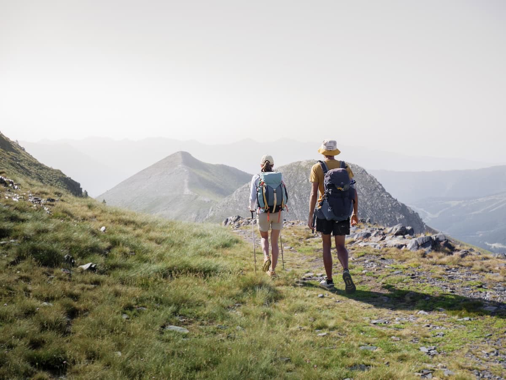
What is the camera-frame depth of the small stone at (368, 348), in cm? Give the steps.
Opposite edges: (359, 347), (377, 349)
True size across the view: about 29.8 cm
Apparent size = sqrt((377 - 359)^2 + (349 - 347)^2) = 18 px
Focal length: about 330 px
Depth = focal length * true size / apparent size = 330 * 29.8 / 18 = 546.3 cm
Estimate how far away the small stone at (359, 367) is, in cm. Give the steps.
Opposite edges: (349, 367), (370, 367)
True size across the view: about 30.6 cm
Apparent size = 370 - 349 = 21 px
Depth = focal length * true size / apparent size = 330 * 30.6 / 21 = 480.9 cm
